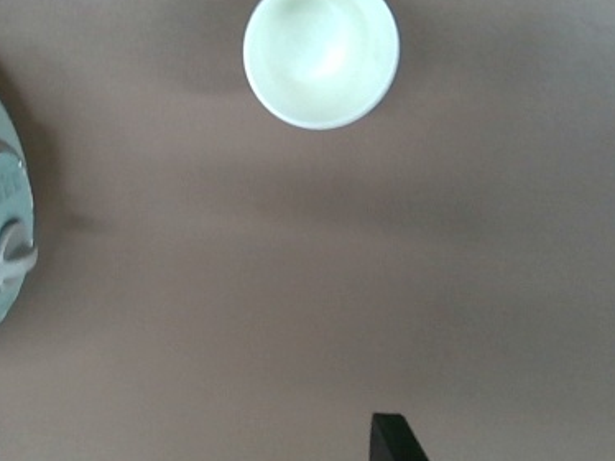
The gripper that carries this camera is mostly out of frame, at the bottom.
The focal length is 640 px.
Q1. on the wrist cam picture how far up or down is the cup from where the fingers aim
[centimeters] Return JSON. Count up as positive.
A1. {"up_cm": 13}

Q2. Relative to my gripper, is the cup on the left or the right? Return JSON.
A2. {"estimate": "right"}

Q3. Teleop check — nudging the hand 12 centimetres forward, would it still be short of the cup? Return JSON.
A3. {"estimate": true}

